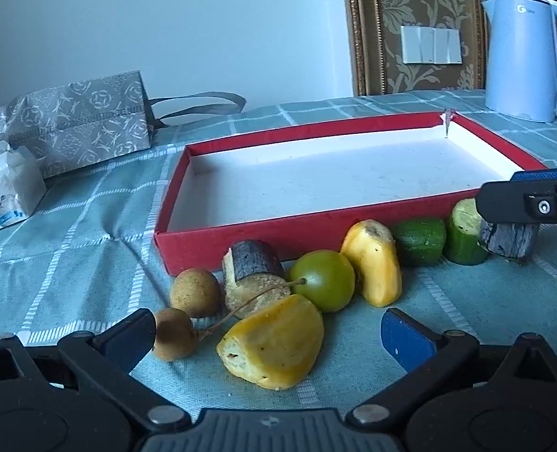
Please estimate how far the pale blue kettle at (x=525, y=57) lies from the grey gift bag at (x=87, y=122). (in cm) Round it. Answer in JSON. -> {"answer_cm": 72}
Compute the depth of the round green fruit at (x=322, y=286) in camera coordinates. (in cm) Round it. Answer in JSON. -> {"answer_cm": 17}
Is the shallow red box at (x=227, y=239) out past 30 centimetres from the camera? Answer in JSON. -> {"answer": false}
